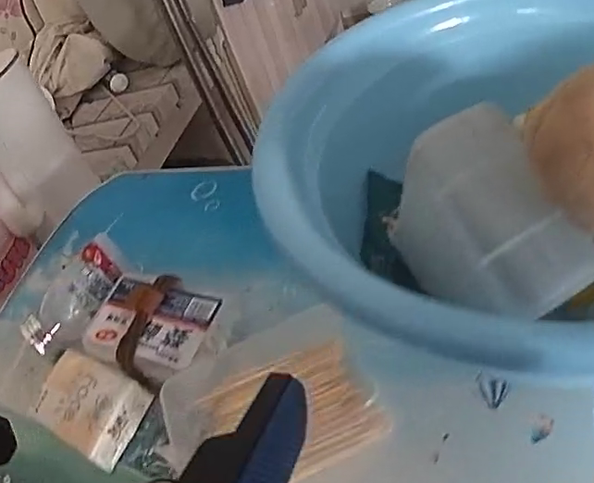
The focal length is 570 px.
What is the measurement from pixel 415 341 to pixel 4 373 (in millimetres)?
316

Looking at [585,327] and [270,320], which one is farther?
[270,320]

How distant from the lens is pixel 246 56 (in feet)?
3.531

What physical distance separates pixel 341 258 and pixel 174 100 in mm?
757

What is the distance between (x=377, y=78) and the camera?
0.948 feet

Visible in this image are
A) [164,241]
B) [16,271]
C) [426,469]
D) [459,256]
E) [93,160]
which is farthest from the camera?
[93,160]

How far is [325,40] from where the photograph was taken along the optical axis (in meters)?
1.471

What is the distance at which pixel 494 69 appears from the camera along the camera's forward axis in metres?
0.299

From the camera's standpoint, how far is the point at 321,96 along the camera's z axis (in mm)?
265

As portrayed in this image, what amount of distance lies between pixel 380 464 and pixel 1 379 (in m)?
0.269

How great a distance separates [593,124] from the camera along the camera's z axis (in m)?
0.109

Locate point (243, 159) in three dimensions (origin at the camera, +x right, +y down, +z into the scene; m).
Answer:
(-0.084, -0.124, 0.871)

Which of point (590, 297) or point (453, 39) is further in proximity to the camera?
point (453, 39)

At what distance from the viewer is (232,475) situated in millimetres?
87

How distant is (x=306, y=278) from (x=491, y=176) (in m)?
0.065

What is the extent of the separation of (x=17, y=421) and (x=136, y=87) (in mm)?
691

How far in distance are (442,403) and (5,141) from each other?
20.99 inches

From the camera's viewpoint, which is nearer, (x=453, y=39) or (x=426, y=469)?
(x=426, y=469)

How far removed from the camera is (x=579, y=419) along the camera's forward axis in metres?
0.198

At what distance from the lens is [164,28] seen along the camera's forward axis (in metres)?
0.848

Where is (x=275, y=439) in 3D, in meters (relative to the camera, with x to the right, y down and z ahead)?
(-0.005, 0.037, 0.102)

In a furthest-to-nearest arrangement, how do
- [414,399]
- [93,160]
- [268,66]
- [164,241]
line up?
[268,66] > [93,160] > [164,241] > [414,399]

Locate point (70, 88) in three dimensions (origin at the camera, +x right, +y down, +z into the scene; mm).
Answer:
(-414, -259, 930)
